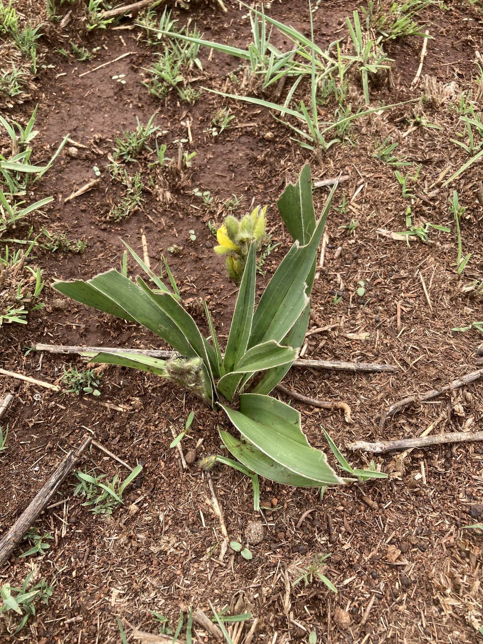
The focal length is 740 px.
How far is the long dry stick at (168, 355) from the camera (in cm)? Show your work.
Edge pixels: (34, 348), (398, 369)
Actual size ~ 24.9 cm
Size in pixels = sqrt((398 - 34)**2 + (369 - 348)**2) = 365 px
Depth = focal length * actual size / size in pixels = 740 * 24.9 / 365 = 50.5 cm
